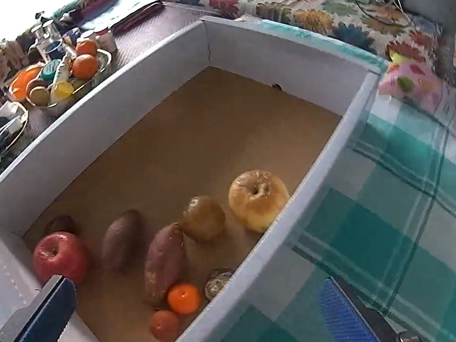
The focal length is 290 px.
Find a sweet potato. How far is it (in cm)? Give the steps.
Location: (163, 268)
Edge pixels: (158, 306), (171, 224)
Apparent span = √((171 − 158)² + (306 − 224)²) = 83 px
True span ≈ 8.6 cm
Distance from the camera = focal length × true span / apparent span = 290 × 8.6 / 83 = 30.0 cm
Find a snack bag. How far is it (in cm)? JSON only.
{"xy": [409, 79], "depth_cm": 35.5}
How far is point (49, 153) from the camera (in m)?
0.338
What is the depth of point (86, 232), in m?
0.348
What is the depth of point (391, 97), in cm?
39.8
